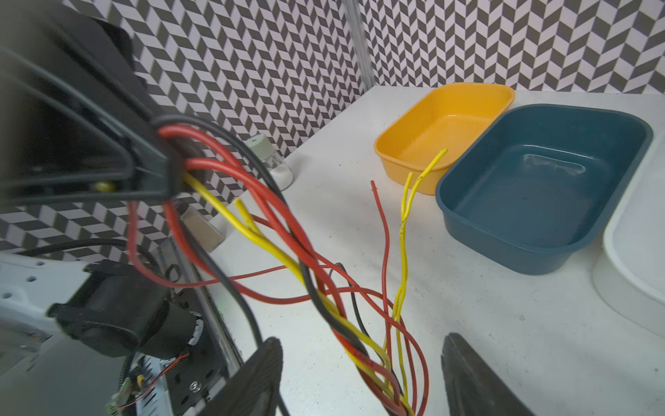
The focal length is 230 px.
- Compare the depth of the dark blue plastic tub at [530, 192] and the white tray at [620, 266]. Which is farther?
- the dark blue plastic tub
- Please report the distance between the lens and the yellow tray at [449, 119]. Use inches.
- 21.4 inches
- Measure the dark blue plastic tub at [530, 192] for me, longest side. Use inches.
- 9.4 inches
